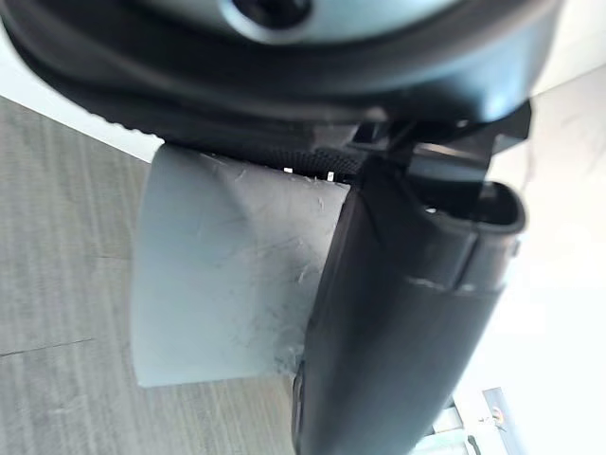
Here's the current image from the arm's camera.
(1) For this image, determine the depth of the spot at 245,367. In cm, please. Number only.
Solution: 8.9
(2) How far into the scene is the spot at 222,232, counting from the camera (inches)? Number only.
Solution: 3.4
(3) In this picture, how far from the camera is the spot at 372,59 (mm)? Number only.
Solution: 48
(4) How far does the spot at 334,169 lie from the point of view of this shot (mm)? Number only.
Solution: 97
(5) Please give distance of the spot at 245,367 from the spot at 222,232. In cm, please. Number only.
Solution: 4.2
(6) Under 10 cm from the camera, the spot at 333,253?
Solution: yes
